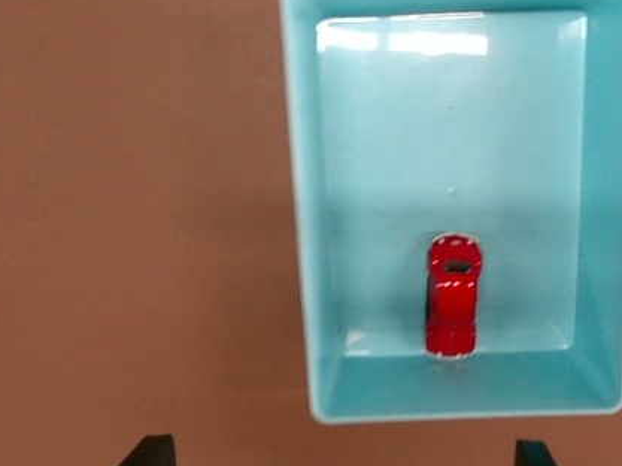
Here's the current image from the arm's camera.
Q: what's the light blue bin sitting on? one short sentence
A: The light blue bin is on a plain brown surface.
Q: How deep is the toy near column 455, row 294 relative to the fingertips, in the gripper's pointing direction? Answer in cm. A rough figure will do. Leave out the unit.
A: 30
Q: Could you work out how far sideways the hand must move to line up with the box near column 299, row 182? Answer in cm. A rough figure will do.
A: left 5
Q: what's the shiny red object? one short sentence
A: It's a small red toy car.
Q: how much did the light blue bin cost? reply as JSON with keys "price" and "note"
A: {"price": null, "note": "can't tell the price from the photo"}
